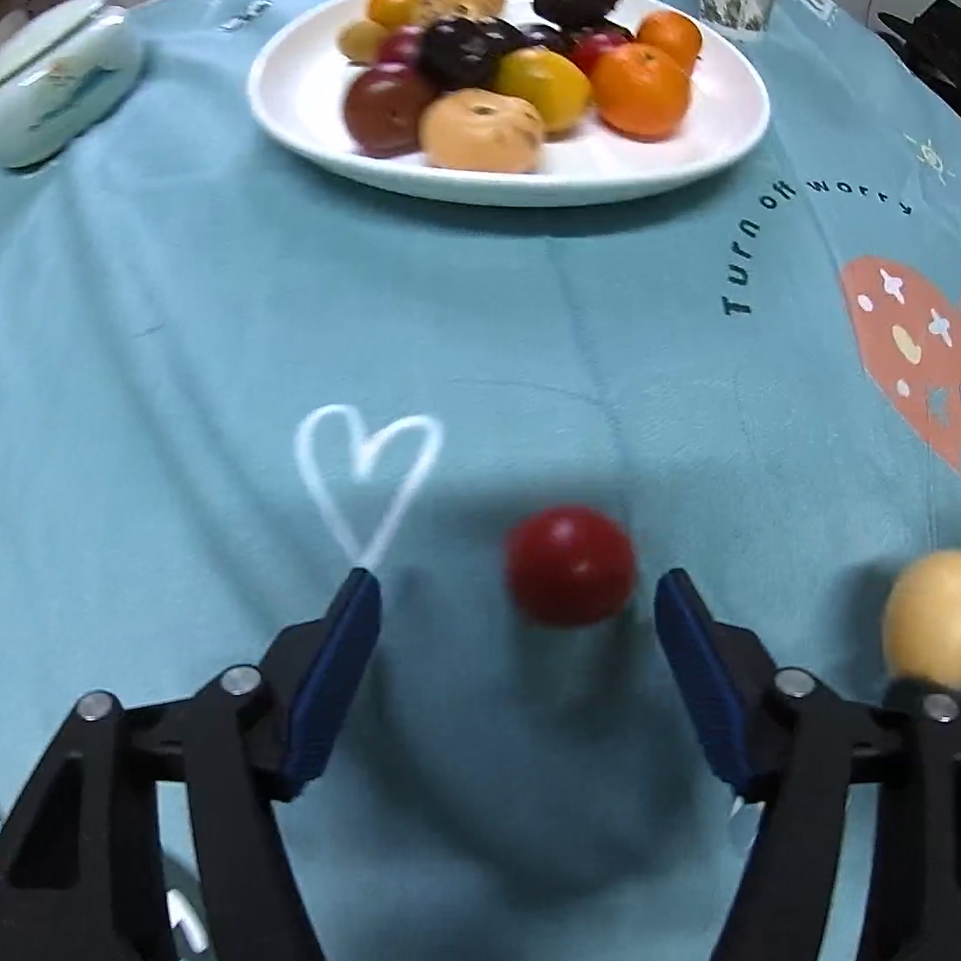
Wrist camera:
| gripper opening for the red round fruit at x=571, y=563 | 3.1 cm. |
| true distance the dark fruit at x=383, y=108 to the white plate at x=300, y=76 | 8.7 cm. |
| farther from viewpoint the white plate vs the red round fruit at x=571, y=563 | The white plate. |
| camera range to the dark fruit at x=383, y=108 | 17.3 cm. |
